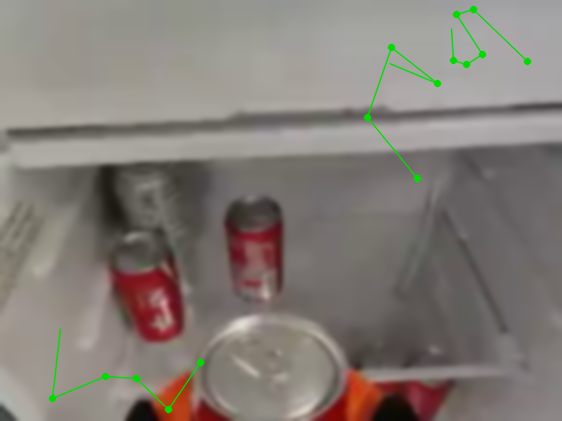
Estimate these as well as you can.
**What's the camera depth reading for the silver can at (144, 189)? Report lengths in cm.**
40.5 cm

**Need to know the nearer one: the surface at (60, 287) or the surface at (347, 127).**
the surface at (347, 127)

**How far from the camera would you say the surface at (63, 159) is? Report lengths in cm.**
25.5 cm

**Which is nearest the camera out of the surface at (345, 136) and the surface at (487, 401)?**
the surface at (345, 136)

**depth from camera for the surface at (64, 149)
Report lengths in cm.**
25.1 cm

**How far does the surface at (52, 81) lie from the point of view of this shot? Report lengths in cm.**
22.2 cm

